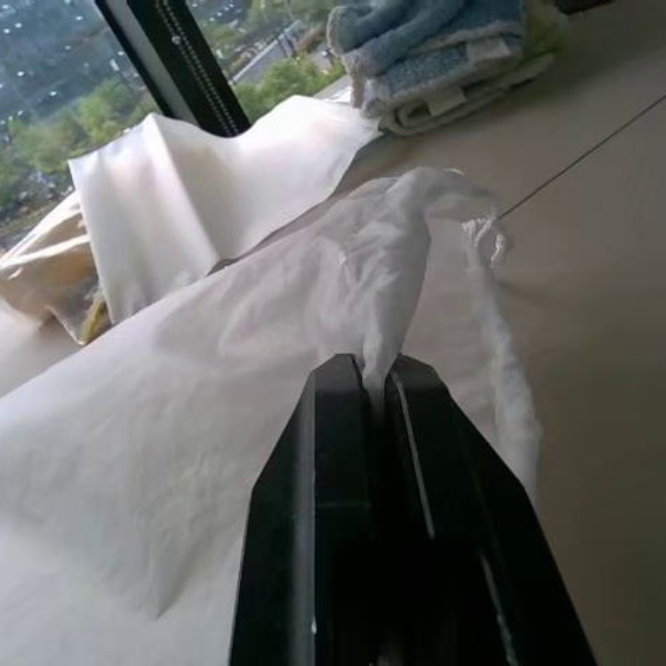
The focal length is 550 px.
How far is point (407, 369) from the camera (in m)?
0.082
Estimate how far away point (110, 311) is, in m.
0.359
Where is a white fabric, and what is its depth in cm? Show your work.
Location: (200, 194)
Opposite edges: (92, 243), (341, 104)
Size in pixels = sqrt((341 - 92)^2 + (243 - 104)^2) = 285 px
Actual size ≈ 22.1 cm
Distance = focal length * actual size / size in pixels = 550 * 22.1 / 285 = 42.6 cm
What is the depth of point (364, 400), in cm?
7.8
